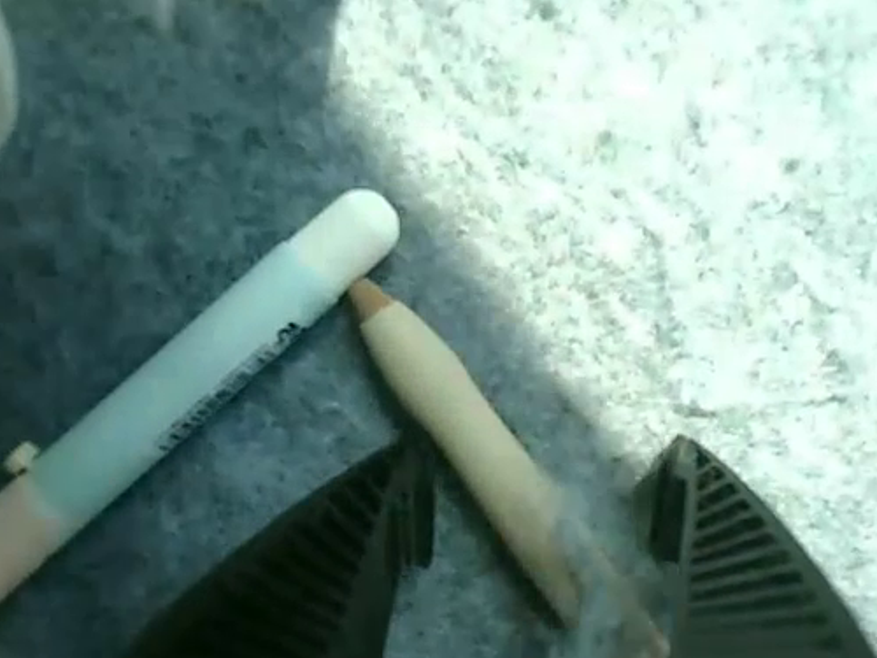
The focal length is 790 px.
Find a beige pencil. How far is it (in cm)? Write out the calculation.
Pixel: (421, 369)
Edges: (484, 510), (538, 468)
Apparent span = √((538 - 484)² + (510 - 468)²) = 68 px
True span ≈ 1.0 cm
Distance = focal length × true span / apparent span = 790 × 1.0 / 68 = 11.6 cm
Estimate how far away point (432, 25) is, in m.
0.125
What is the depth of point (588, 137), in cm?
12.6
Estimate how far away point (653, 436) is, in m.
0.127
